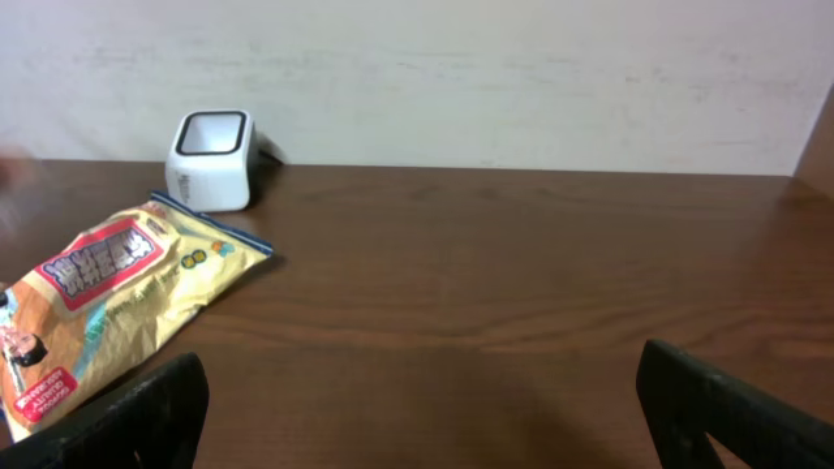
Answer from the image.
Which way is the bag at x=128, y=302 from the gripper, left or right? Left
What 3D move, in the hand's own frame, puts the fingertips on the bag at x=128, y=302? Left: 0.202 m, down: 0.097 m, forward: 0.176 m
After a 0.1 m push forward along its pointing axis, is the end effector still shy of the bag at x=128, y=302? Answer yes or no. Yes
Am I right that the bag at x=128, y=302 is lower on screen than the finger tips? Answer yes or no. No
